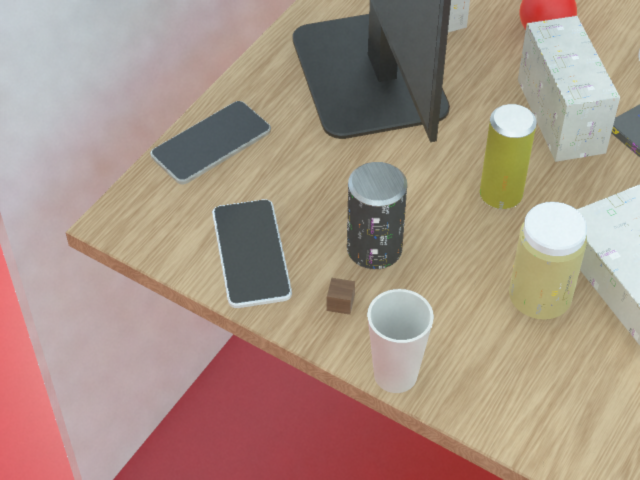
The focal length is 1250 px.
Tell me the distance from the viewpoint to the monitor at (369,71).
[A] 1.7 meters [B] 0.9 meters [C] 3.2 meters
[A] 1.7 meters
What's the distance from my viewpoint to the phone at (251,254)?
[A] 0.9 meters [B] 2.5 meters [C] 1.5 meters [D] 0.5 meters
[C] 1.5 meters
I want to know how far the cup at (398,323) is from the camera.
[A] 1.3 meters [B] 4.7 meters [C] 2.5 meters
[A] 1.3 meters
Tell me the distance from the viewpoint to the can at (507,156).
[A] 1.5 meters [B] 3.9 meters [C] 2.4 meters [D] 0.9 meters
[A] 1.5 meters
